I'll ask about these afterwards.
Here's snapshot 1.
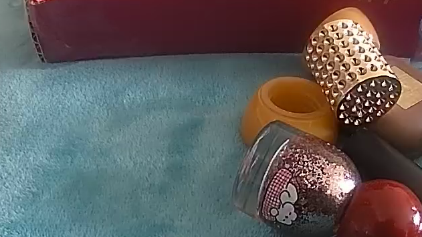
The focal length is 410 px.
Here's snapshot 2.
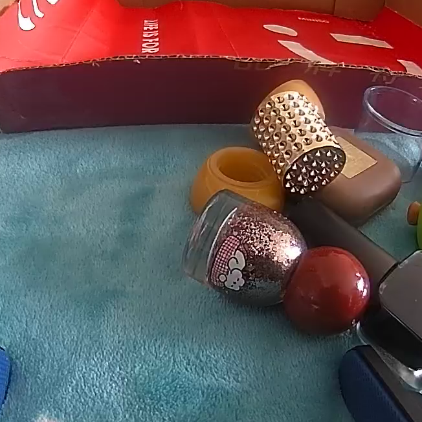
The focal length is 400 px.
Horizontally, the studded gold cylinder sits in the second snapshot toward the right.
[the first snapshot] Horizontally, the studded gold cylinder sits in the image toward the right.
